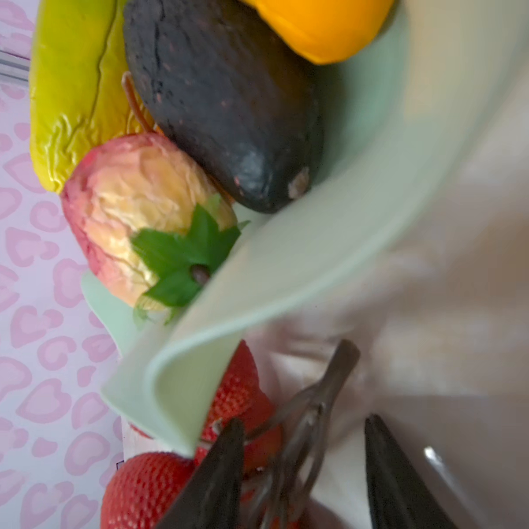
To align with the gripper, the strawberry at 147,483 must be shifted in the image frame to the right.
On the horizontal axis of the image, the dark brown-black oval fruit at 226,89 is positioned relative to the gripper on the left.
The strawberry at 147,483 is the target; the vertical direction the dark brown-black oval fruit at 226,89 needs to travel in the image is down.
